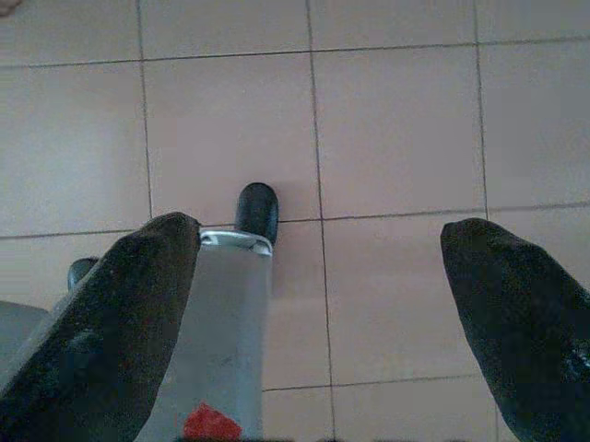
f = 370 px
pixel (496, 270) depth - 3.0 in
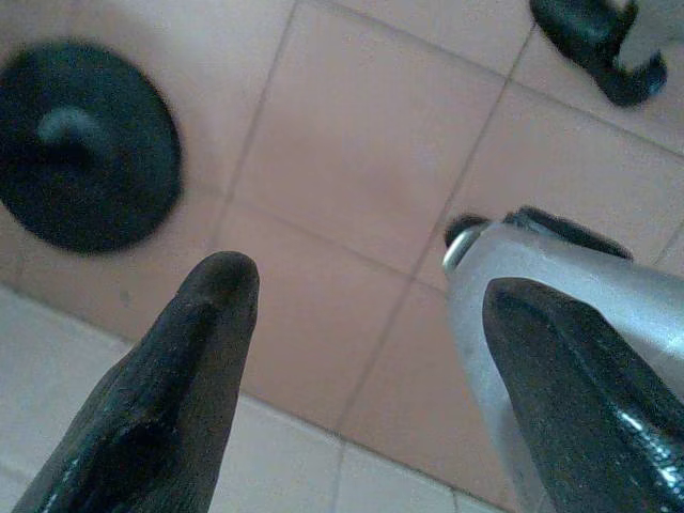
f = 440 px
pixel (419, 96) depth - 22.9 in
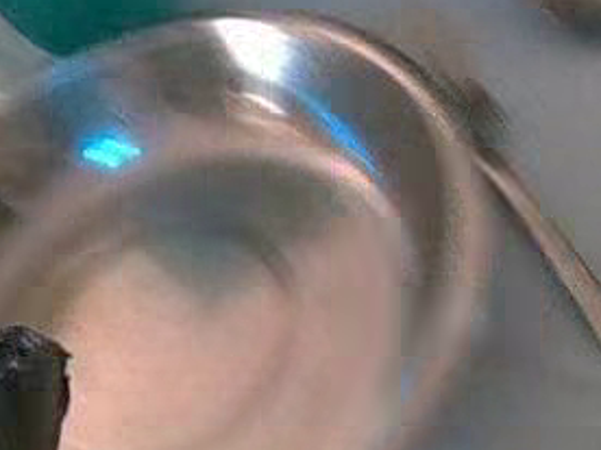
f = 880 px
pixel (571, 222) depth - 7.7 in
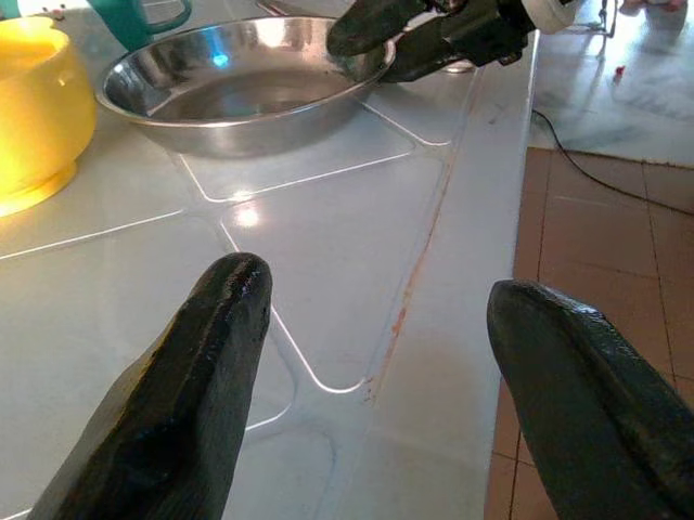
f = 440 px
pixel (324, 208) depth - 7.9 in
